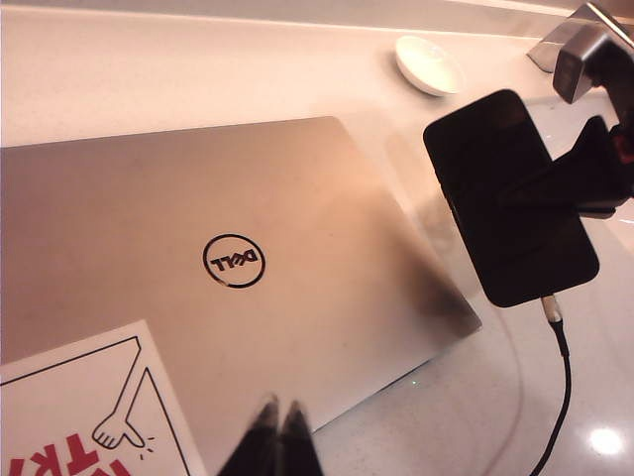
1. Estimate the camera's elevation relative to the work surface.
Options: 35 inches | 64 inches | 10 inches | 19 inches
10 inches
